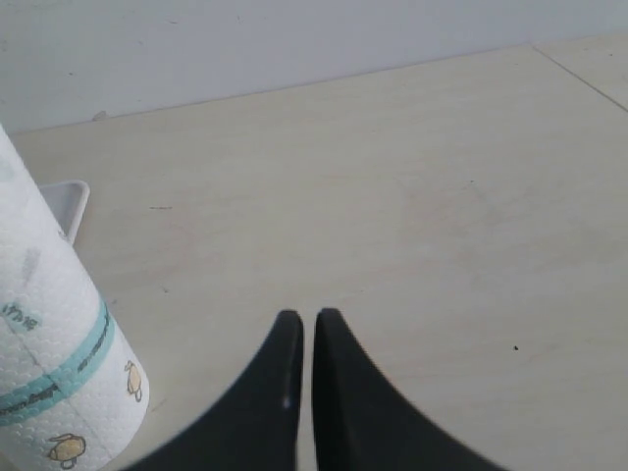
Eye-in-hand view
[request] For this image, determine the depth of the roll @ column 54, row 364.
[reply] Around 9.1 in
[request] Quick one: the surface at column 419, row 273 or the surface at column 531, row 125, which is farther out from the camera?
[reply] The surface at column 531, row 125
[request] Tell me if the surface at column 16, row 406 is farther away than the surface at column 26, row 126. True or false?
[reply] False
[request] What is the depth value of the surface at column 549, row 301?
[reply] Around 12.5 in
